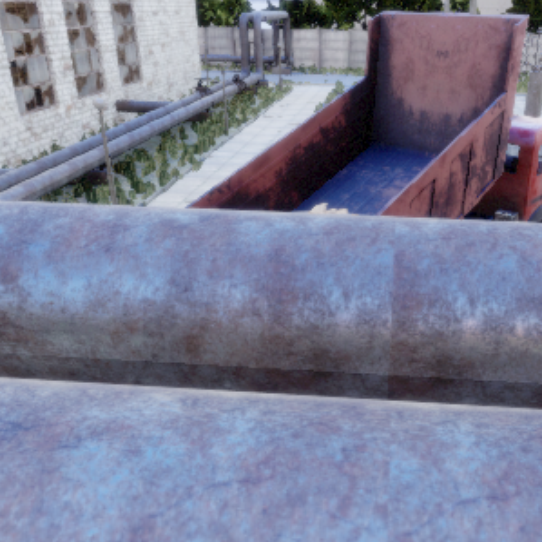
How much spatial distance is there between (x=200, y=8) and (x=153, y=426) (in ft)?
222

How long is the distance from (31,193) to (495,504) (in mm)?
18066

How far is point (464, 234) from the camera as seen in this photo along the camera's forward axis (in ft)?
5.28

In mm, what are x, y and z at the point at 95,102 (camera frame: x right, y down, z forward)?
(-4755, -4720, 17086)

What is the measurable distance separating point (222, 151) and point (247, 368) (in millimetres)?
25253

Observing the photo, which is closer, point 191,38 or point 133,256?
point 133,256

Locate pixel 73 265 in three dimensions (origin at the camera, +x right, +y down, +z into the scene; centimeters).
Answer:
(-54, -2, 173)

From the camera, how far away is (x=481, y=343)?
4.89 feet

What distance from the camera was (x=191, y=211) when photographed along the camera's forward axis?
73.5 inches

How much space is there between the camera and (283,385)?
5.58 ft

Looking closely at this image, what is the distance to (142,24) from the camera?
1342 inches

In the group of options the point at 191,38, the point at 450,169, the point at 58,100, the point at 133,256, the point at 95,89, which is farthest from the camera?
the point at 191,38

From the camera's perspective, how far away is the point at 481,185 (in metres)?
9.70

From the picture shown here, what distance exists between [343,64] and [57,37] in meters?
37.3

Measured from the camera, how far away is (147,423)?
0.93 m

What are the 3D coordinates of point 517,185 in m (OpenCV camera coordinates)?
(5.24, -1.81, 11.62)

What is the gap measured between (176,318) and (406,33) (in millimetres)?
10740

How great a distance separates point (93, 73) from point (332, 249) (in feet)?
101

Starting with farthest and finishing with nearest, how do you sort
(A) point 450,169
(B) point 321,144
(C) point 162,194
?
(C) point 162,194 > (B) point 321,144 > (A) point 450,169

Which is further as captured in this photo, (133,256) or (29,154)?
(29,154)

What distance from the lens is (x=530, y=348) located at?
1463 mm

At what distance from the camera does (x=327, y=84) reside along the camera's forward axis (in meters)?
46.8

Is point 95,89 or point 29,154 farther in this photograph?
point 95,89
